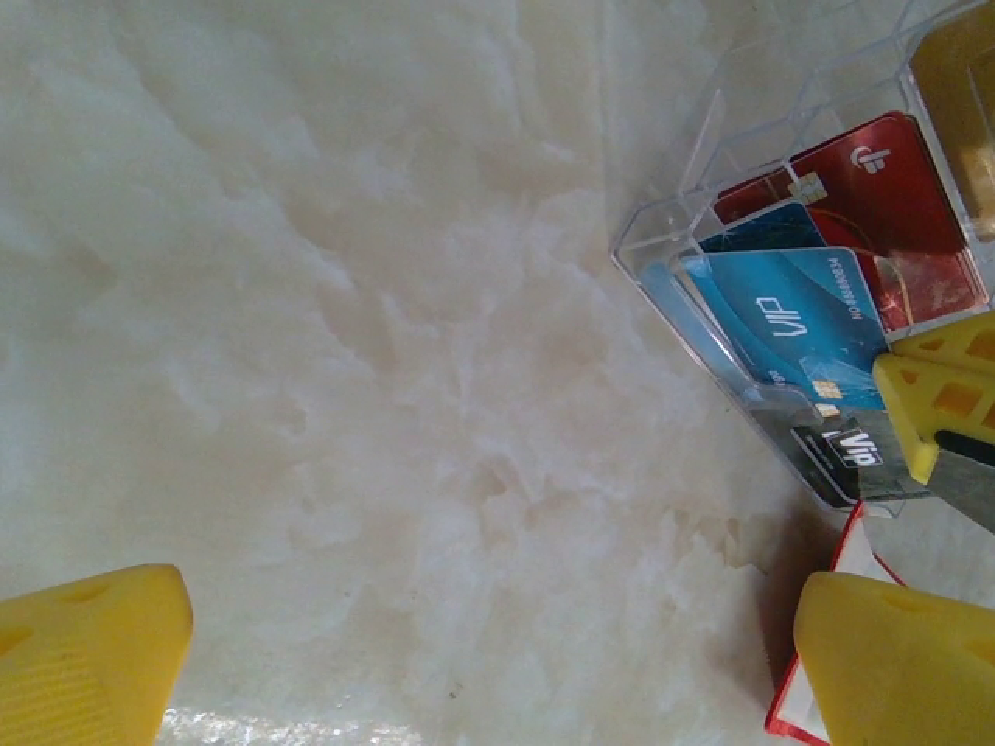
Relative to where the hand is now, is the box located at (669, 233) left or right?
right
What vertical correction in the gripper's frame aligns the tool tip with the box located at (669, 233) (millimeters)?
up: 27
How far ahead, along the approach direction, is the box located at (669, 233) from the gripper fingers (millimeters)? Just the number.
131
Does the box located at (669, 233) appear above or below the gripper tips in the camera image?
above
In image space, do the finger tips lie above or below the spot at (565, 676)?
above
